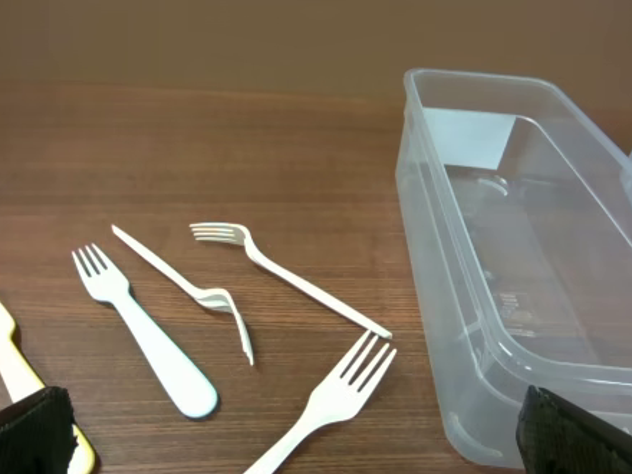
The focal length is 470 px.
Please tell me the depth of the spot at [208, 230] as seen from the camera.
Its depth is about 374 mm.
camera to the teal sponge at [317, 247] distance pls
No teal sponge in view, so I can't say.
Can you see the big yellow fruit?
no
Find a white fork and give the pixel.
[326, 402]
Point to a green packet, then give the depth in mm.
I don't see the green packet anywhere in the frame.
